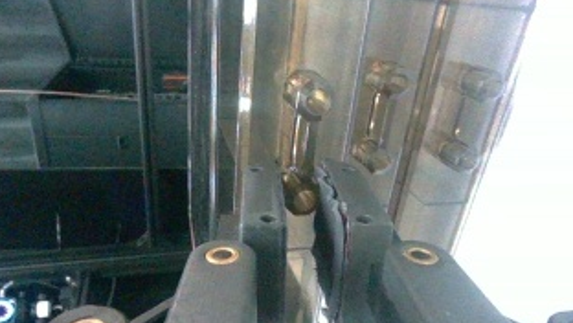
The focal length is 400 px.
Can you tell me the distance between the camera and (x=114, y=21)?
1448 millimetres

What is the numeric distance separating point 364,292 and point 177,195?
1327 mm

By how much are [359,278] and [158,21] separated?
1.600 meters

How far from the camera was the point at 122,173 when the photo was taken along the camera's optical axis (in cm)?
139.7

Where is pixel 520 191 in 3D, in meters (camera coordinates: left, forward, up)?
(-0.082, 0.144, -0.011)

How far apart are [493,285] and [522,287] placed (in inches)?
0.51

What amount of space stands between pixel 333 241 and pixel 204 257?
2.8 centimetres

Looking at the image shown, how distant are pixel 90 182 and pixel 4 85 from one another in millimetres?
590

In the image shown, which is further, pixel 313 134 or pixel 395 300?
pixel 313 134

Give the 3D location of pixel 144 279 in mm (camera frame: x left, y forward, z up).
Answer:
(440, 1188, -366)

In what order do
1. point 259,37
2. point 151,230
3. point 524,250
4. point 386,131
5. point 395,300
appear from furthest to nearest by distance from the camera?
point 151,230 → point 524,250 → point 386,131 → point 259,37 → point 395,300

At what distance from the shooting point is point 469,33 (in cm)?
11.2

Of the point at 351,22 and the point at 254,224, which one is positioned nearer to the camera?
the point at 254,224

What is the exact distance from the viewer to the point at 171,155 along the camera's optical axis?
4.259ft

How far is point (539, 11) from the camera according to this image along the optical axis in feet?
0.386

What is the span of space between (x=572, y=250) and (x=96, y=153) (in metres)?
1.454

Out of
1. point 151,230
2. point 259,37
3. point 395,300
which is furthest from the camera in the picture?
point 151,230

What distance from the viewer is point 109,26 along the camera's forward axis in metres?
1.452

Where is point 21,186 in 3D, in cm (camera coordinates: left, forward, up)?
(93.8, 134.0, -8.6)

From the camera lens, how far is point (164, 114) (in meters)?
1.231

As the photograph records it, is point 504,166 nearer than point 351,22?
No

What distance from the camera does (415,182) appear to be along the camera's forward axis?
5.67 inches

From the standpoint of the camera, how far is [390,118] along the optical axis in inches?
4.64
